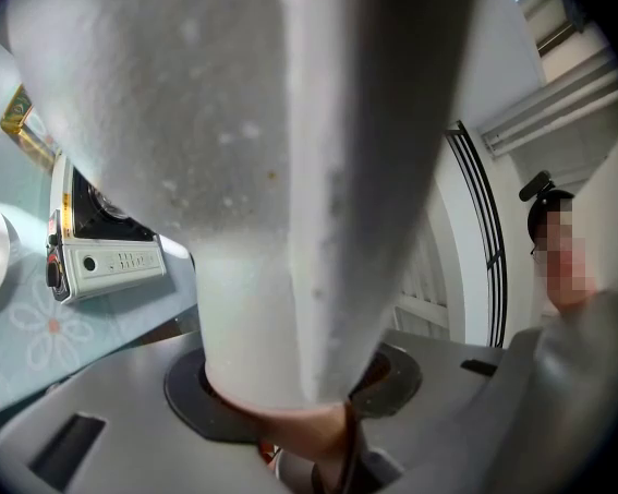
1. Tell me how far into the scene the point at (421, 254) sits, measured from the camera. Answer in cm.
about 177.2 centimetres
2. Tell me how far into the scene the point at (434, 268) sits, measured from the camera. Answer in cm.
about 163.9 centimetres
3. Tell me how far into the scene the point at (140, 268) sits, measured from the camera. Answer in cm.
about 24.2 centimetres
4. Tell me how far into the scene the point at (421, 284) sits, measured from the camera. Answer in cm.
about 190.6 centimetres
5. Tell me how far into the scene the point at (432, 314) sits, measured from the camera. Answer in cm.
about 179.9 centimetres
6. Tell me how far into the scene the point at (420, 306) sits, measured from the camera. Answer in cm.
about 198.9 centimetres
